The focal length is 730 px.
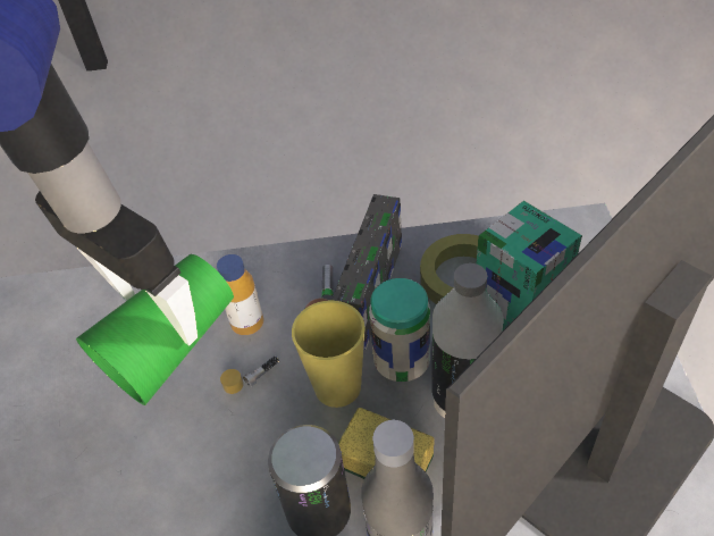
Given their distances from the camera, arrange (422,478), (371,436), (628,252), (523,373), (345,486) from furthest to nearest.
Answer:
1. (371,436)
2. (345,486)
3. (422,478)
4. (628,252)
5. (523,373)

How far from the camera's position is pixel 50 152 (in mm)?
419

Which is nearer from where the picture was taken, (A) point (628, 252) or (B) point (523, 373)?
(B) point (523, 373)

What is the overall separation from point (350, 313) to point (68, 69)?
2047 mm

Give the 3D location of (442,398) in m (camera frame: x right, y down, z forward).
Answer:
(0.091, 0.138, 0.782)

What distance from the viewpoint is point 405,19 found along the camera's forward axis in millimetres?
2504

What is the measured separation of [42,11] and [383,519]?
1.430 ft

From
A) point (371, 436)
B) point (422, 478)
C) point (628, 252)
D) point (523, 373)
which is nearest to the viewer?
point (523, 373)

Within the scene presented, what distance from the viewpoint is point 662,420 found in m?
0.776

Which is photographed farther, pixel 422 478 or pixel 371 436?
pixel 371 436

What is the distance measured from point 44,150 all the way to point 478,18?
2276mm

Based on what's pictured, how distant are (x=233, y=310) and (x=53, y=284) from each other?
285mm

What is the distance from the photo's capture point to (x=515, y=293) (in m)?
0.729

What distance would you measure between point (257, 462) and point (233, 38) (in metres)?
2.010

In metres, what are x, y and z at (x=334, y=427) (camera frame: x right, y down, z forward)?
(-0.025, 0.176, 0.810)

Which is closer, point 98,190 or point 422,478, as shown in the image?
point 98,190

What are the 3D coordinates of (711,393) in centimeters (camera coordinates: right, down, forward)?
(71.7, 25.4, 148.5)

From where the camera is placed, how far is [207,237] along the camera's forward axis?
188.1cm

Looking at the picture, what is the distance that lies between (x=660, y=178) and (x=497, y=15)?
2229mm

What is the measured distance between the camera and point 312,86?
7.496 ft

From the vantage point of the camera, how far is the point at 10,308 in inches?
37.75

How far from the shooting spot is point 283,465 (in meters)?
0.652

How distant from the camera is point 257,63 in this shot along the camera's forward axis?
2395 millimetres
